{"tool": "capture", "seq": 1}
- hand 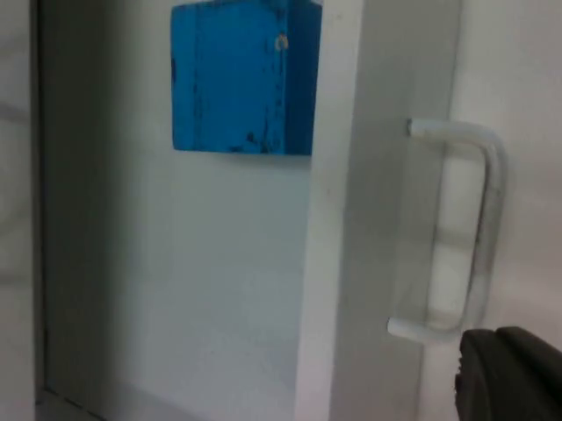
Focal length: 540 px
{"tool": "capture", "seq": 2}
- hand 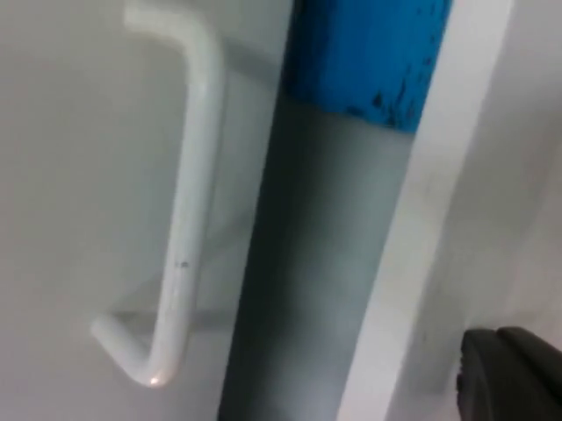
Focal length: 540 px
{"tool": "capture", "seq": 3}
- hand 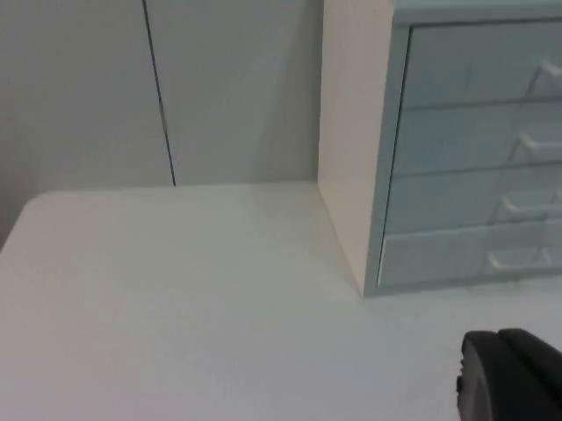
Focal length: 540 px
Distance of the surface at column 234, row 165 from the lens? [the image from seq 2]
approx. 127 mm

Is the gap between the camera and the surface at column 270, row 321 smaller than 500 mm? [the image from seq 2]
yep

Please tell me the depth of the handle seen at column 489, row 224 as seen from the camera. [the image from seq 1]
approx. 191 mm

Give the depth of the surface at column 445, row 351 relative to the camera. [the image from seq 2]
approx. 112 mm

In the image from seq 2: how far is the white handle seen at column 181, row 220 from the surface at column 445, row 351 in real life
approx. 60 mm

